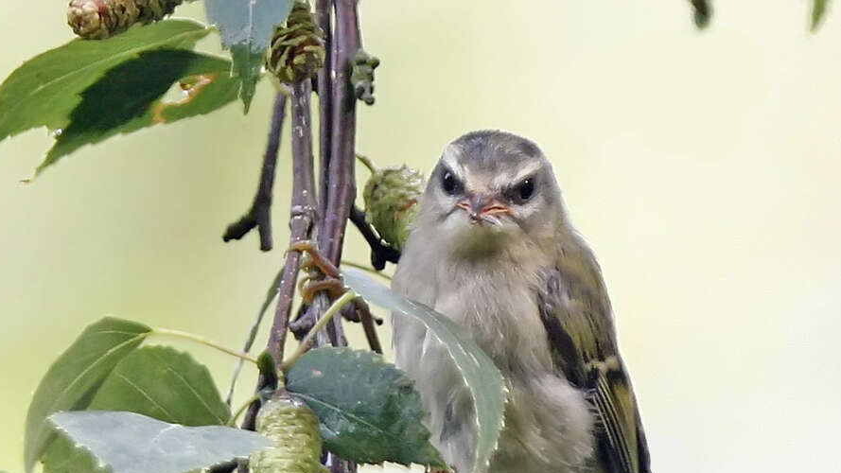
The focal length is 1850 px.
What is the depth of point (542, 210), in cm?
42.5
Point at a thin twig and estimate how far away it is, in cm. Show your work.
Pixel: (264, 187)
Edges: (260, 247), (283, 94)
Apparent size = sqrt((283 - 260)^2 + (247 - 94)^2) = 155 px
True size: about 2.9 cm
Depth = focal length * true size / apparent size = 1850 * 2.9 / 155 = 34.6 cm
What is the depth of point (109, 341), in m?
0.289
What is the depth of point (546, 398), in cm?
40.5
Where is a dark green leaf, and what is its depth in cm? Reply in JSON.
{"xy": [66, 81], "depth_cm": 32.2}
